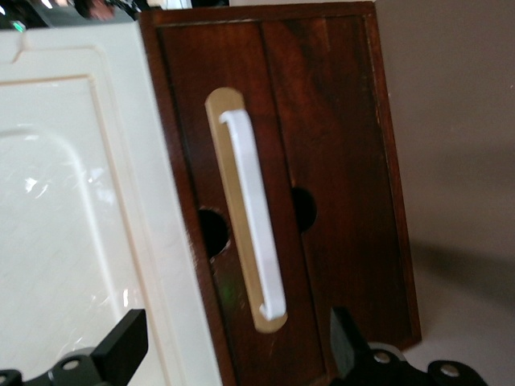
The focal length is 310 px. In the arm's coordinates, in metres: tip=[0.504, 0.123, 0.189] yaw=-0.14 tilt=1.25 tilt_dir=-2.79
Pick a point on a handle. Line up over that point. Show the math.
Handle: at (256, 226)
Where the gripper would land: (486, 216)
Gap right in the picture ~ -0.061 m
Gap up in the picture ~ -0.012 m
Picture right, in the arm's axes = (cos(yaw), sin(yaw)) = (cos(-0.14), sin(-0.14)) = (0.990, -0.140)
Picture up, in the arm's axes = (-sin(yaw), cos(yaw)) = (0.140, 0.990)
Move = gap right * picture right + gap up * picture up = -0.061 * (0.990, -0.140) + (-0.012) * (0.140, 0.990) = (-0.062, -0.003) m
New position = tip + move = (0.504, 0.123) + (-0.062, -0.003) = (0.442, 0.120) m
Distance to move = sqrt((-0.062)**2 + (-0.003)**2) = 0.062 m
Lined up before the move (within 0.02 m)? 0.062 >= 0.02, so no
